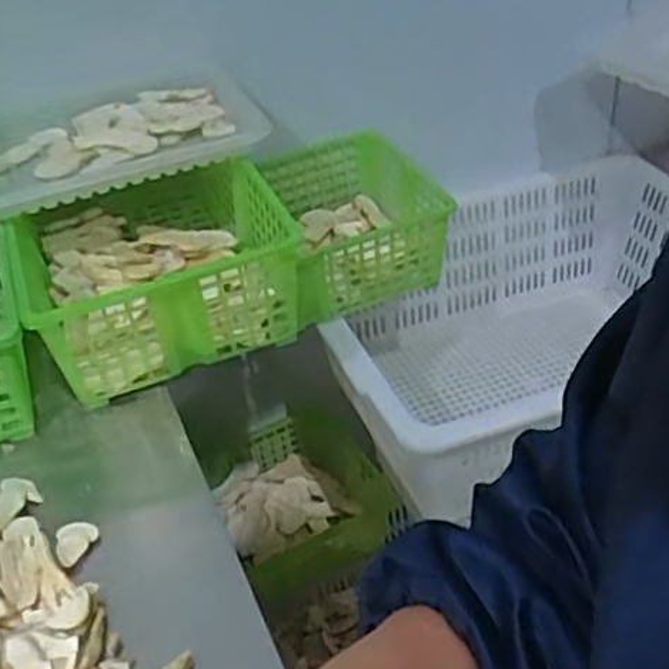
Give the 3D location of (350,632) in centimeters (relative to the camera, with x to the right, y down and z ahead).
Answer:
(2.2, 42.3, 116.5)

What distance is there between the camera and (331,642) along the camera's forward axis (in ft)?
3.773

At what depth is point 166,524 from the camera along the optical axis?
0.581 metres

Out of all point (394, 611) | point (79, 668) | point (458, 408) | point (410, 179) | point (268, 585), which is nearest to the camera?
point (394, 611)

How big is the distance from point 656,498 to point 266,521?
0.891 meters

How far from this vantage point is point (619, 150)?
3.771 ft

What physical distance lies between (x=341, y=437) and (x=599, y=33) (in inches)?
26.63

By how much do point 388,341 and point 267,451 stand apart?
0.244 meters

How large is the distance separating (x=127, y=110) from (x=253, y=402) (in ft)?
1.532

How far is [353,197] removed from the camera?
104.3cm

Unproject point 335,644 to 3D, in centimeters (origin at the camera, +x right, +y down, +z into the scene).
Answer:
(0.2, 43.2, 114.6)

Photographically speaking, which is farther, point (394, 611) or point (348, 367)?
point (348, 367)

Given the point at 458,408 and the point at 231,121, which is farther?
the point at 458,408

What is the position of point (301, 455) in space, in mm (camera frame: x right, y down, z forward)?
(-48, 179, 1215)

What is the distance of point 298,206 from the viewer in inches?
40.48

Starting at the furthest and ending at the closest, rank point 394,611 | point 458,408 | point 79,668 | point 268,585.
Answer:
1. point 458,408
2. point 268,585
3. point 79,668
4. point 394,611

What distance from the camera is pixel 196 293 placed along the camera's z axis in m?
0.626

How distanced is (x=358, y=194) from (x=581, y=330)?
16.68 inches

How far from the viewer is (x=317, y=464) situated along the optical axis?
1226mm

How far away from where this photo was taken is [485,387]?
1181mm

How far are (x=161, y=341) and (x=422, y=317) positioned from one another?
56.2 cm

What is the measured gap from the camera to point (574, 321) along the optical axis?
47.52 inches

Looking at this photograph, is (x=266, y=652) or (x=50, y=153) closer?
(x=266, y=652)
